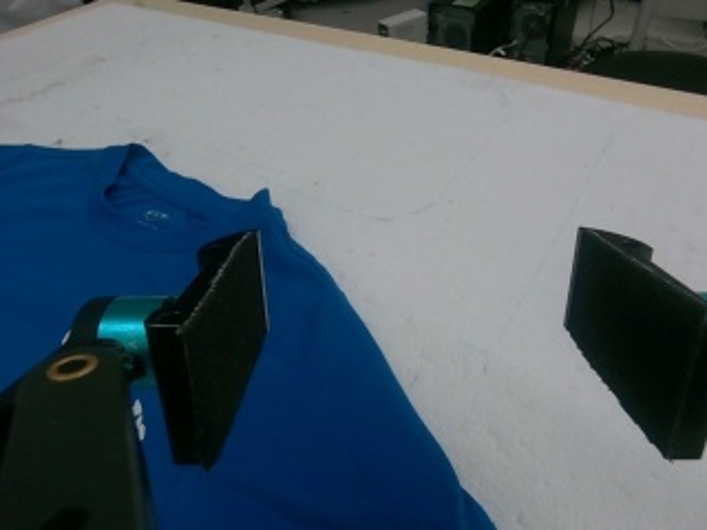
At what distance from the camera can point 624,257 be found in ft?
0.28

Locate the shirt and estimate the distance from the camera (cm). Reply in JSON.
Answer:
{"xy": [23, 241], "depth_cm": 29.4}

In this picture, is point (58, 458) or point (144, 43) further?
point (144, 43)

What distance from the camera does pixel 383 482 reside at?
16.8 centimetres

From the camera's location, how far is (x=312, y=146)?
0.34 m

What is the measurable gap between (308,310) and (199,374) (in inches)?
5.92

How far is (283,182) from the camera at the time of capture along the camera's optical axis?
314 millimetres

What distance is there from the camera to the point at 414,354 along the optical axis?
21.2 centimetres

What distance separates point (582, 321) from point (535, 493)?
0.311ft

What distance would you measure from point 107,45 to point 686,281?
59.3 centimetres

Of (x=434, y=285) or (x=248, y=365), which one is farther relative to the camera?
(x=434, y=285)

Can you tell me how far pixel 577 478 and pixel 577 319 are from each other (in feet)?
0.31

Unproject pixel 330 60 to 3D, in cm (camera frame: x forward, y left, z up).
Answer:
(44.7, 2.1, 19.1)

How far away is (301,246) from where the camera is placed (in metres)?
0.26

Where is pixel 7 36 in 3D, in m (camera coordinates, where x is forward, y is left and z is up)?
(0.595, 0.421, 0.279)

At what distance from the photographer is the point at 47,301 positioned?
0.26 meters

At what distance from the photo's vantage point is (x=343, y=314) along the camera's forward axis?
221 millimetres

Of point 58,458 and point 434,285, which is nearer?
point 58,458
